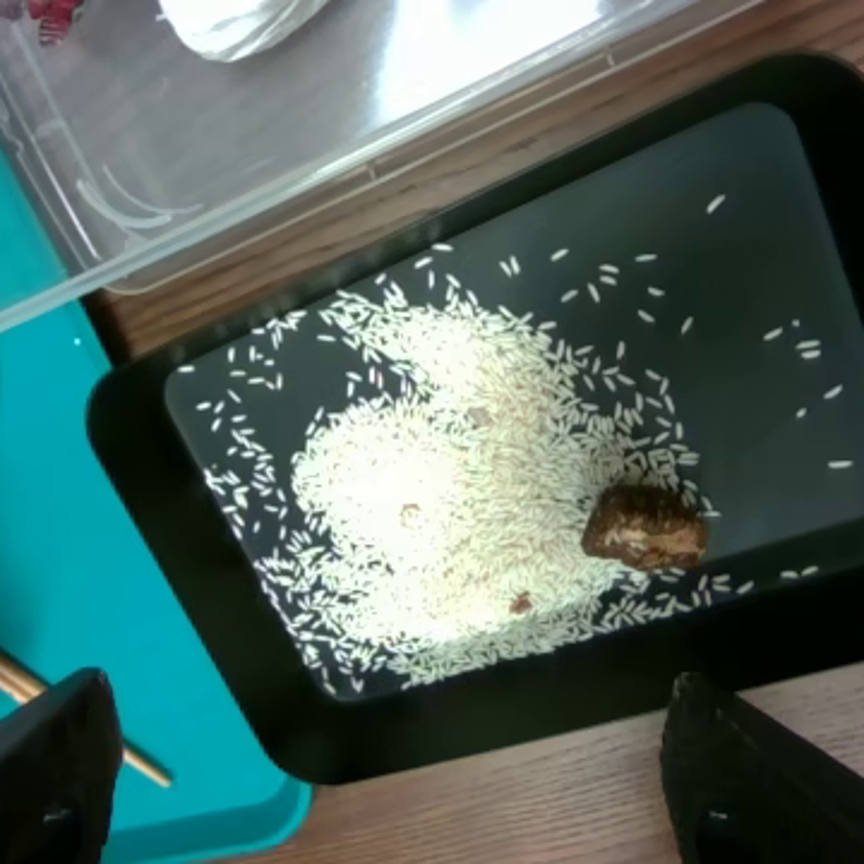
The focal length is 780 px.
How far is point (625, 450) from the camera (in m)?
0.28
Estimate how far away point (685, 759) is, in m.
0.09
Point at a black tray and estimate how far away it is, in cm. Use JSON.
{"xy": [774, 140], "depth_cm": 24.3}
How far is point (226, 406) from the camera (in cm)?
31.4
